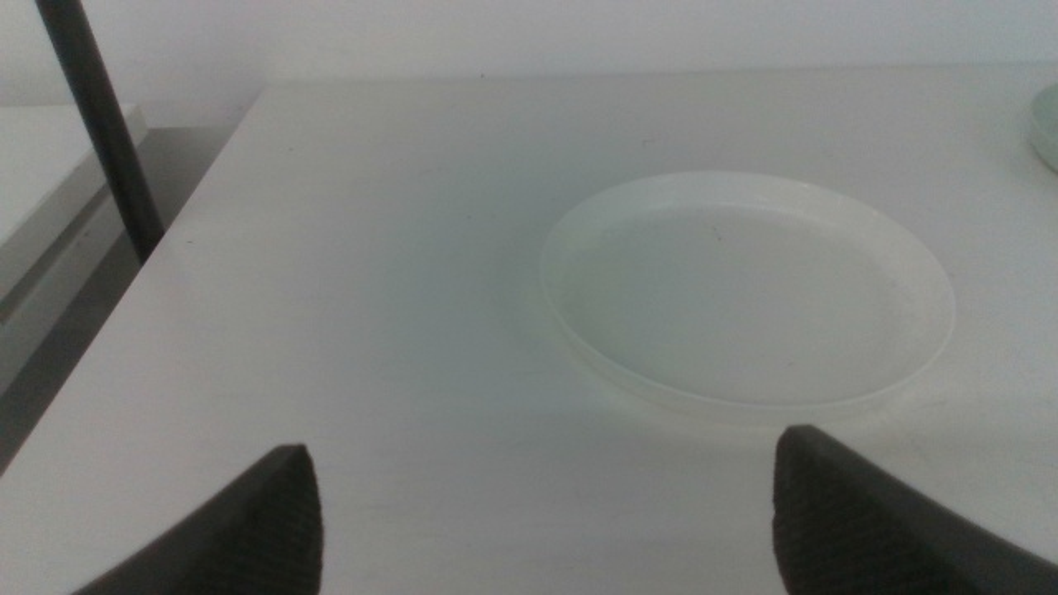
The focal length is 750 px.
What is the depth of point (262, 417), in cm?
31.5
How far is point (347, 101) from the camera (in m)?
0.59
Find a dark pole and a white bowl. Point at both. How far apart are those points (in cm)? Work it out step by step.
Dark pole: at (104, 123), depth ~ 38.4 cm
White bowl: at (748, 306), depth ~ 36.2 cm
Difference across the image ~ 33.5 cm
Depth difference = 38.4 - 36.2 = 2.2 cm
Total distance = sqrt(difference across the image**2 + depth difference**2) = sqrt(33.5**2 + 2.2**2) = 33.6 cm
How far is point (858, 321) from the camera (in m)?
0.35
